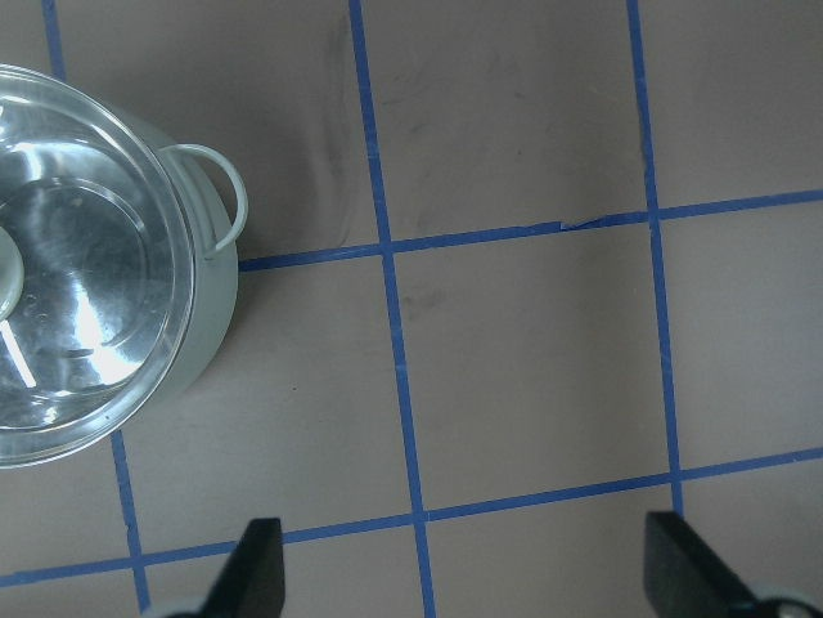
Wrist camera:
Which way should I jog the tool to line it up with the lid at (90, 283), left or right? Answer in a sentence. In the photo, the lid at (90, 283) is found to the left of the gripper.
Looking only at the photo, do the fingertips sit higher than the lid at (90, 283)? No.
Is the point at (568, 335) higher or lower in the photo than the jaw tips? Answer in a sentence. The point at (568, 335) is higher in the photo.
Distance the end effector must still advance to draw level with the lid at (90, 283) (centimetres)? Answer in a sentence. The approach depth from the fingertips to the lid at (90, 283) is about 29.7 cm.
